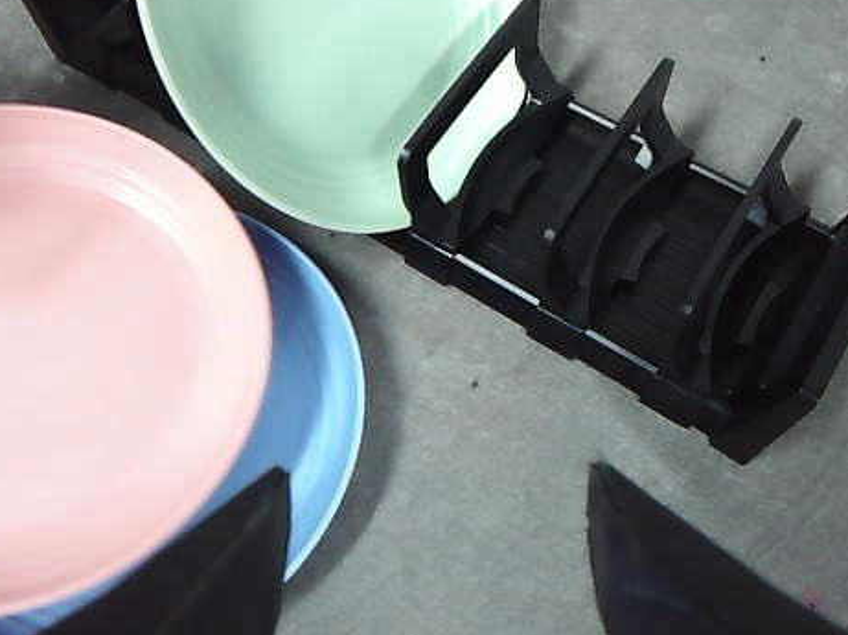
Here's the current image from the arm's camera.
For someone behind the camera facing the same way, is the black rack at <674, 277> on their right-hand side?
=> yes
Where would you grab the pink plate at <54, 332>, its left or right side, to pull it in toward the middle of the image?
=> right
